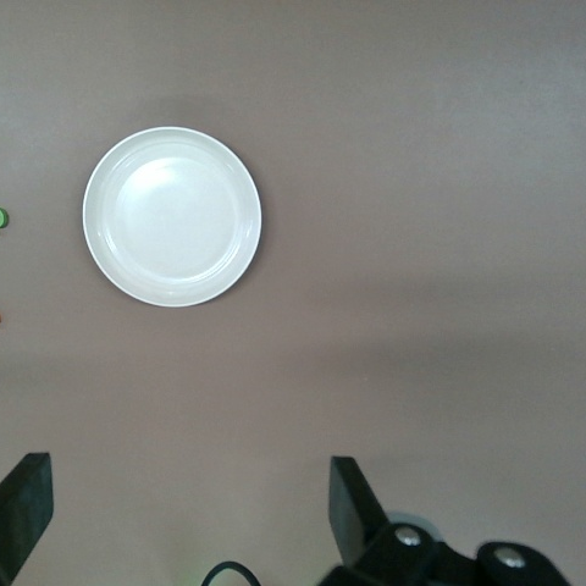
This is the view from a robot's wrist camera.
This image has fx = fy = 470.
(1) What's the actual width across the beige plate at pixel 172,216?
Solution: 20.1 cm
